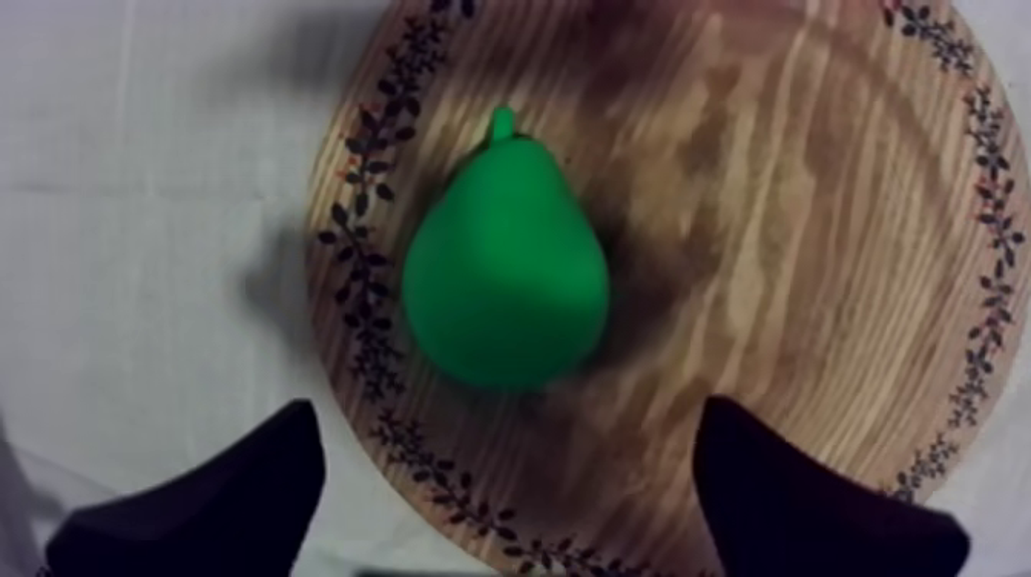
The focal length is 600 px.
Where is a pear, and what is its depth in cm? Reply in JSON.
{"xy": [505, 267], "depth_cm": 16.7}
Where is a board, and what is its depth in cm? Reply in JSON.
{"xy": [798, 246], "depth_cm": 21.4}
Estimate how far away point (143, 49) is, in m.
0.210
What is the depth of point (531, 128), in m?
0.210
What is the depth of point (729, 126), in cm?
20.5
